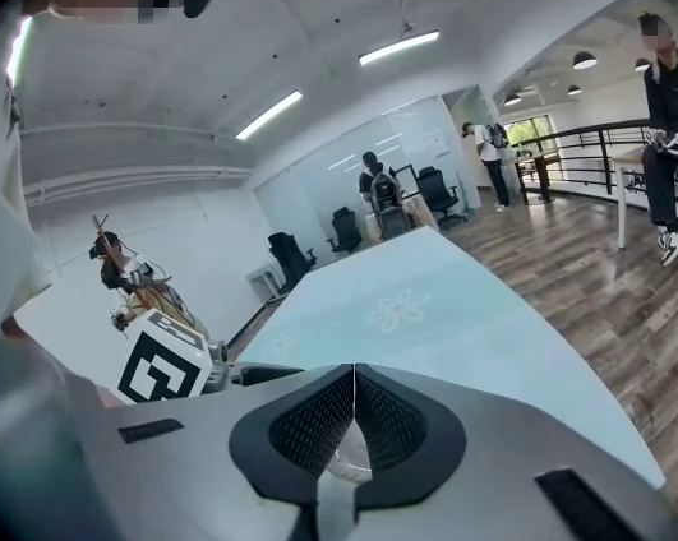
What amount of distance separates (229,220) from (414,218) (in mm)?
3210

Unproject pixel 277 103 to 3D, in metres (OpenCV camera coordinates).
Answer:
(-0.899, -2.281, 2.137)

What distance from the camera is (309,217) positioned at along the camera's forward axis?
12.351ft

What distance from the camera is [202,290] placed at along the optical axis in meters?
2.58

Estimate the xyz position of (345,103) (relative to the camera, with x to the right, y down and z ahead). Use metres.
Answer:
(0.047, -3.003, 2.838)

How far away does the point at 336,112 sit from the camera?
2.94m

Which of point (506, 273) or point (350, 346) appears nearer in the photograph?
point (350, 346)

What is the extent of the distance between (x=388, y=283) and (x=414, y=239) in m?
0.38

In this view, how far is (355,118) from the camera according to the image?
9.569 feet

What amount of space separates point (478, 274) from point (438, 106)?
152.83 inches

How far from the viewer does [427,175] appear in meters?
2.85

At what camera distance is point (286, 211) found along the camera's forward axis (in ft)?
12.55

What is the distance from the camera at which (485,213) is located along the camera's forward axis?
8.306 feet

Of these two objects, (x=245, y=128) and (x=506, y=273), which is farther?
(x=245, y=128)

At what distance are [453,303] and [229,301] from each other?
10.718ft

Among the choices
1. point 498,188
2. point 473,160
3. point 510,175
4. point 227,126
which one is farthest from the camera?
point 473,160

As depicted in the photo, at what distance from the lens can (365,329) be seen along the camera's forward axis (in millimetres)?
449

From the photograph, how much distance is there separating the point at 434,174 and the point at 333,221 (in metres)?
1.97

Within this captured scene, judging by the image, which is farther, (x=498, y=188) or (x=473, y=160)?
(x=473, y=160)

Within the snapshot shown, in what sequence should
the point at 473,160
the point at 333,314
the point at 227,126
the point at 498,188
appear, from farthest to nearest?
1. the point at 473,160
2. the point at 227,126
3. the point at 498,188
4. the point at 333,314

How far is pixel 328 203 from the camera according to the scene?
3.58m

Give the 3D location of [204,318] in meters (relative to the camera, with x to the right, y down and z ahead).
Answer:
(-1.928, 0.681, 2.482)

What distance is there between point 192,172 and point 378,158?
10.227 ft
